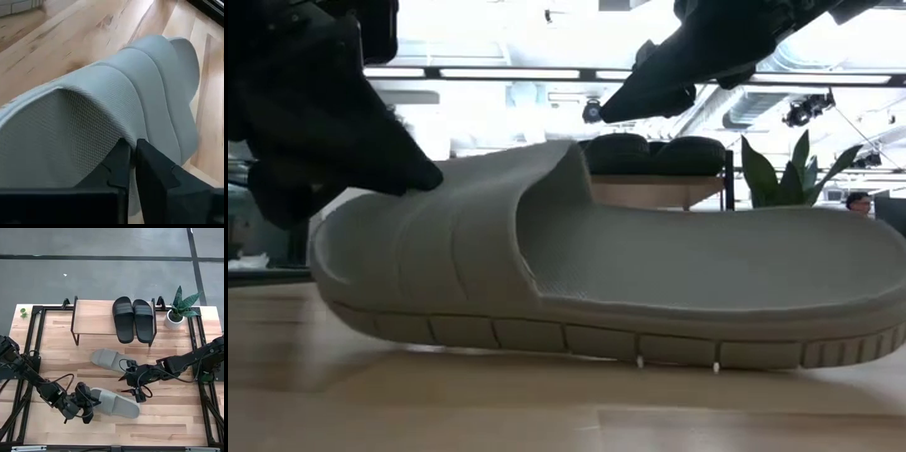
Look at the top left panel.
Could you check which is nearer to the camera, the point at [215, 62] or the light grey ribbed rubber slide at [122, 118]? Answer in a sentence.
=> In the comparison between the point at [215, 62] and the light grey ribbed rubber slide at [122, 118], the closer to the camera is the light grey ribbed rubber slide at [122, 118].
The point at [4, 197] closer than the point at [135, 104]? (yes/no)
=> yes
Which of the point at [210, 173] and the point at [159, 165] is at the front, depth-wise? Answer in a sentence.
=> The nearer to the camera, of the point at [210, 173] and the point at [159, 165], is the point at [159, 165].
